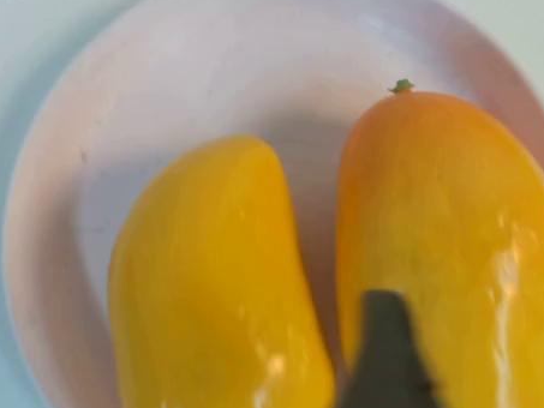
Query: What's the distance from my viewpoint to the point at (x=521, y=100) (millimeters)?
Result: 241 millimeters
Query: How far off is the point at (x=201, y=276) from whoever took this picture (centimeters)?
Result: 20.1 centimeters
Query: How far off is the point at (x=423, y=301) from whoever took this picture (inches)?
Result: 7.2 inches
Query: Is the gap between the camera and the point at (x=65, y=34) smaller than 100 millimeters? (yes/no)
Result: No
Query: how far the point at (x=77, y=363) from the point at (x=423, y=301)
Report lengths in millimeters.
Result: 129 millimeters
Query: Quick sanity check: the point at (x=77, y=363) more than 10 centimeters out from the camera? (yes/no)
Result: Yes
